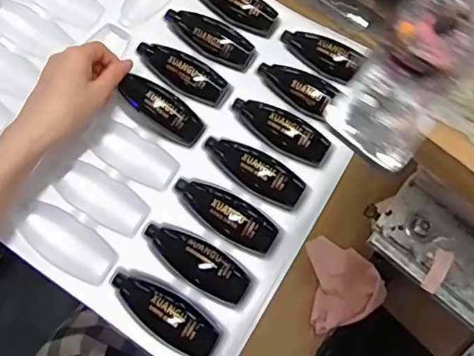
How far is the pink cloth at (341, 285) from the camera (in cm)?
45.6
